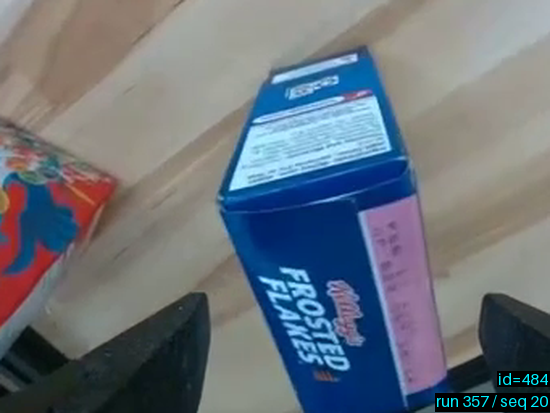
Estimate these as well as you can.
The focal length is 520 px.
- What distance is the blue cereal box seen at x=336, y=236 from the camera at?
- Roughly 114 millimetres.
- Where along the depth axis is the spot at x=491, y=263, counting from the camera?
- Its depth is about 253 millimetres.
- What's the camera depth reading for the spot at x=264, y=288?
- The spot at x=264, y=288 sits about 126 millimetres away.
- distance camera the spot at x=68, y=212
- Roughly 213 millimetres.
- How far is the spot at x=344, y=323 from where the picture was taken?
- About 126 millimetres from the camera.
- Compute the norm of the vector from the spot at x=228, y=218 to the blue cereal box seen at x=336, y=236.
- The distance is about 25 millimetres.
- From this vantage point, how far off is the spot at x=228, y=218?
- The spot at x=228, y=218 sits about 119 millimetres away.
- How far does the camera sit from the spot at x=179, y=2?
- Maybe 209 millimetres.
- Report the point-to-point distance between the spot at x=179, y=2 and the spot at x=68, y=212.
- I'd say 94 millimetres.
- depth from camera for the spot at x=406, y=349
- It's roughly 127 millimetres from the lens.
